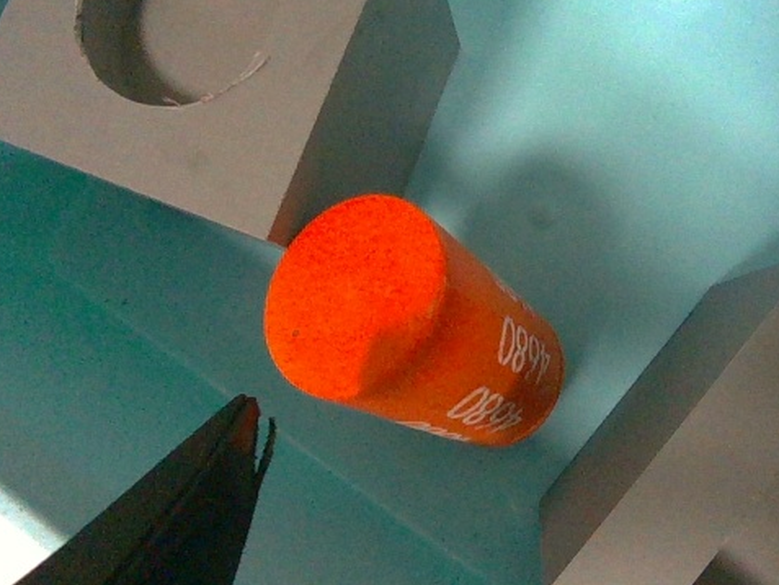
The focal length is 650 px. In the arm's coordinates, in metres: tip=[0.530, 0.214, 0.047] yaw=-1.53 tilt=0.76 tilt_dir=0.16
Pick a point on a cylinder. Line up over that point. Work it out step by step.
Cylinder: at (407, 329)
Spot straight below the gripper: (505, 401)
Offset right in the picture: about -0.016 m
Offset up in the picture: about 0.012 m
Picture right, in the arm's axes = (cos(yaw), sin(yaw)) = (cos(-1.53), sin(-1.53)) = (0.041, -0.999)
Picture up, in the arm's axes = (-sin(yaw), cos(yaw)) = (0.999, 0.041)
Move = offset right * picture right + offset up * picture up = -0.016 * (0.041, -0.999) + 0.012 * (0.999, 0.041) = (0.011, 0.016) m
New position = tip + move = (0.530, 0.214) + (0.011, 0.016) = (0.541, 0.230) m
Length of the move = sqrt(0.011^2 + 0.016^2) = 0.019 m
Lined up already (within 0.02 m)? 0.019 < 0.02, so yes
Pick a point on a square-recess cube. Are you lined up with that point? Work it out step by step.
Square-recess cube: at (742, 445)
Spot straight below the gripper: (505, 401)
Offset right in the picture: about 0.047 m
Offset up in the picture: about -0.008 m
Picture right, in the arm's axes = (cos(yaw), sin(yaw)) = (cos(-1.53), sin(-1.53)) = (0.041, -0.999)
Picture up, in the arm's axes = (-sin(yaw), cos(yaw)) = (0.999, 0.041)
Move = offset right * picture right + offset up * picture up = 0.047 * (0.041, -0.999) + (-0.008) * (0.999, 0.041) = (-0.006, -0.047) m
New position = tip + move = (0.530, 0.214) + (-0.006, -0.047) = (0.524, 0.167) m
Length of the move = sqrt((-0.006)^2 + (-0.047)^2) = 0.047 m
Lined up (within 0.02 m)? 0.047 >= 0.02, so no
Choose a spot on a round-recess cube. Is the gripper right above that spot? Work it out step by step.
Round-recess cube: at (221, 36)
Spot straight below the gripper: (505, 401)
Offset right in the picture: about -0.071 m
Offset up in the picture: about 0.089 m
Picture right, in the arm's axes = (cos(yaw), sin(yaw)) = (cos(-1.53), sin(-1.53)) = (0.041, -0.999)
Picture up, in the arm's axes = (-sin(yaw), cos(yaw)) = (0.999, 0.041)
Move = offset right * picture right + offset up * picture up = -0.071 * (0.041, -0.999) + 0.089 * (0.999, 0.041) = (0.086, 0.075) m
New position = tip + move = (0.530, 0.214) + (0.086, 0.075) = (0.616, 0.289) m
Length of the move = sqrt(0.086^2 + 0.075^2) = 0.114 m
Lined up (within 0.02 m)? 0.114 >= 0.02, so no
